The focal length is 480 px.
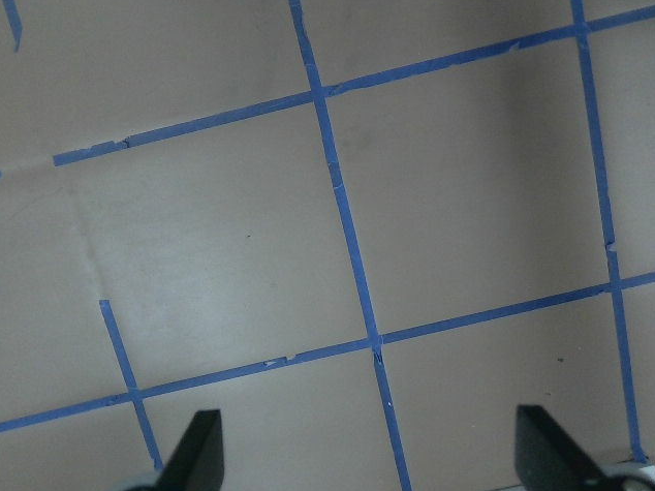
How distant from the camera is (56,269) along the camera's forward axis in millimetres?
462

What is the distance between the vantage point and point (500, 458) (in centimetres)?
50.0

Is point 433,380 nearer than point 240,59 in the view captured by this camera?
No

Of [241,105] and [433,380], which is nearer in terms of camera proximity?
[241,105]

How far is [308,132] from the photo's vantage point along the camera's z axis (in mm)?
437

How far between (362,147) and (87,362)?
0.343 m

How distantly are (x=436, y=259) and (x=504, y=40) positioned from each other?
20.4 centimetres

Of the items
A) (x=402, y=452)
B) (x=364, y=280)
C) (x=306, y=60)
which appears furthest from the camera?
(x=402, y=452)

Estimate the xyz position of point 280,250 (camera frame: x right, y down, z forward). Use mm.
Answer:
(-45, 5, 458)

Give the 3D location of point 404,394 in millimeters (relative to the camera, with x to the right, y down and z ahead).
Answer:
(78, 151, 487)

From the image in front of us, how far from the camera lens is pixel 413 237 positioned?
45.5cm

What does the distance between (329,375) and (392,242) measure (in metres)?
0.149

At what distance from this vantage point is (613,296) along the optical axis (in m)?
0.466

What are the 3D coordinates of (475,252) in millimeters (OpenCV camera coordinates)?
(141, 7, 458)

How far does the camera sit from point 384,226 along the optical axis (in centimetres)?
45.4

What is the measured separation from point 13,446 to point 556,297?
1.877ft

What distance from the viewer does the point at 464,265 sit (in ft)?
1.511

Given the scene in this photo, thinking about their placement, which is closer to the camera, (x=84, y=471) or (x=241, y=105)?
(x=241, y=105)

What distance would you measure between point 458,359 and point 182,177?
32.0cm

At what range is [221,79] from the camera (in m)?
0.429

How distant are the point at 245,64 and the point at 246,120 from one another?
0.048 meters

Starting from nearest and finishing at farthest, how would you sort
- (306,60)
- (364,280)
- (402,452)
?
(306,60), (364,280), (402,452)

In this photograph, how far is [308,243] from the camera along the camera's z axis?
17.99 inches
